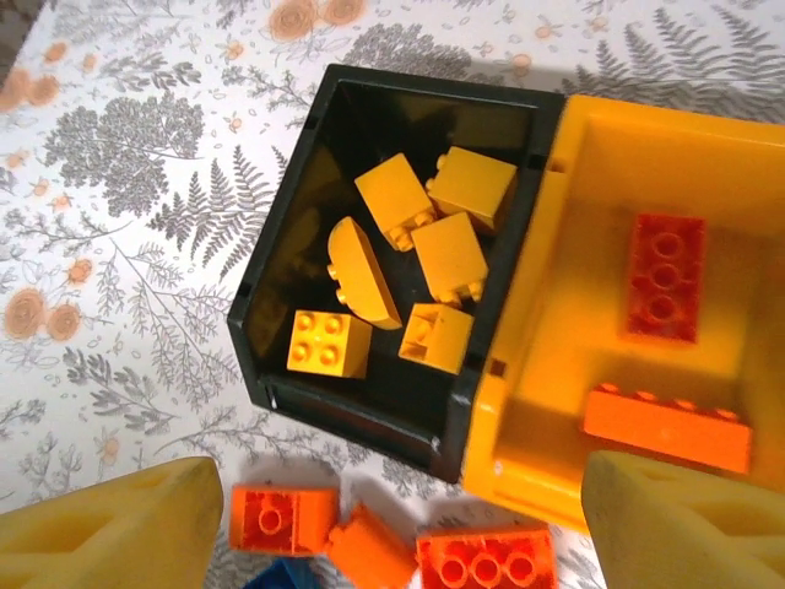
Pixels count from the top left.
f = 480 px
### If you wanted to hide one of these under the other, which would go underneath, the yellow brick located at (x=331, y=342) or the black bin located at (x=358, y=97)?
The yellow brick.

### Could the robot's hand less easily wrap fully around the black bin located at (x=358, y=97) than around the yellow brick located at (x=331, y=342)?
Yes.

